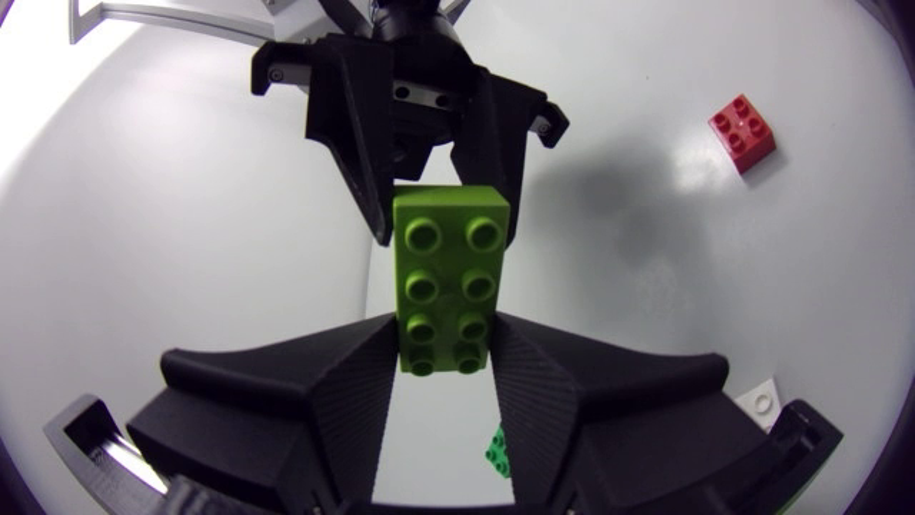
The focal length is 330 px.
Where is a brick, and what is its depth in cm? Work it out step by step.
Position in the image: (451, 288)
Edge pixels: (395, 280), (498, 280)
Apparent size = 498 - 395 = 103 px
Actual size ≈ 3.1 cm
Depth = focal length * actual size / apparent size = 330 * 3.1 / 103 = 9.9 cm
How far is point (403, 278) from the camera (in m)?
0.10
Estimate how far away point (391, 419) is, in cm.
43.3
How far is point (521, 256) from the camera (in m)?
0.29
